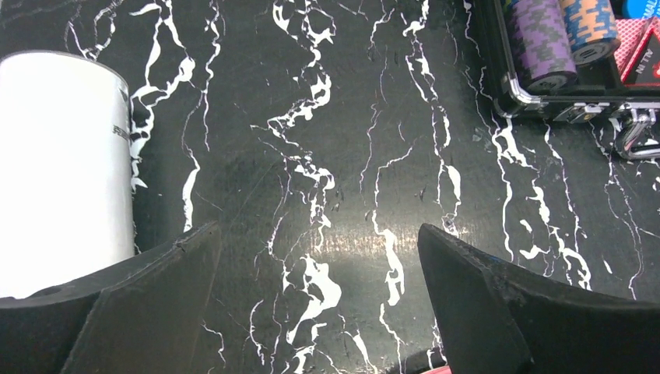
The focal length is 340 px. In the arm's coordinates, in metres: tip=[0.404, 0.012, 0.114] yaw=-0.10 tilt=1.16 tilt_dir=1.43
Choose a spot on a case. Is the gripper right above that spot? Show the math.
Case: pixel (598, 97)
Where the gripper would land: (307, 251)
Offset right in the image ≈ 0.209 m
Offset up in the image ≈ 0.110 m
Image right, in the arm's axes = (cos(yaw), sin(yaw)) = (cos(-0.10), sin(-0.10)) = (0.995, -0.100)
Image up, in the arm's axes = (-sin(yaw), cos(yaw)) = (0.100, 0.995)
Move = offset right × image right + offset up × image up = 0.209 × (0.995, -0.100) + 0.110 × (0.100, 0.995) = (0.219, 0.089) m
Goal = tip + move = (0.404, 0.012) + (0.219, 0.089) = (0.623, 0.101) m
Distance to move = √(0.219² + 0.089²) = 0.236 m
Lined up (within 0.02 m)? 0.236 ≥ 0.02, so no
